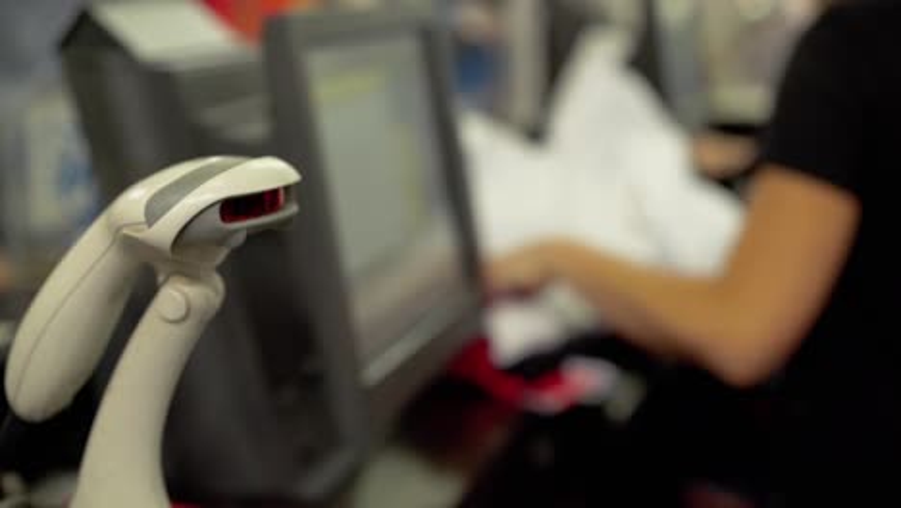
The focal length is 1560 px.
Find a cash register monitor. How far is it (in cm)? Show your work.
Location: (334, 256)
Endpoints: (272, 22), (337, 487)
Size in pixels = sqrt((337 - 272)^2 + (487 - 22)^2) = 470 px
True size ≈ 32.6 cm
Depth = focal length * true size / size in pixels = 1560 * 32.6 / 470 = 108.2 cm
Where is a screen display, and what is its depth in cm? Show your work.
Location: (384, 181)
Endpoints: (364, 39), (403, 335)
Size in pixels = sqrt((403 - 364)^2 + (335 - 39)^2) = 299 px
True size ≈ 22.3 cm
Depth = focal length * true size / size in pixels = 1560 * 22.3 / 299 = 116.3 cm
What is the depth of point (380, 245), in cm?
115.3
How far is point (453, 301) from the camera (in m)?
1.260
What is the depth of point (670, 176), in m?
1.540
